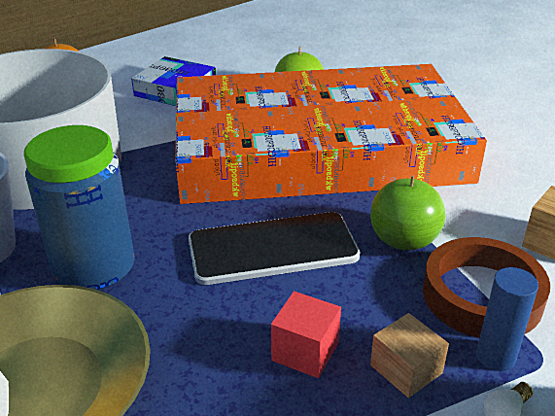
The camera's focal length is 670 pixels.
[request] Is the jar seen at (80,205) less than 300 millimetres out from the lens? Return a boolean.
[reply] False
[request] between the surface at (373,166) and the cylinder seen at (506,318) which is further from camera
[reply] surface at (373,166)
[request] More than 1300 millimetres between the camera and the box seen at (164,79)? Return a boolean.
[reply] False
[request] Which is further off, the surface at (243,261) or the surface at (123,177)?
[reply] surface at (123,177)
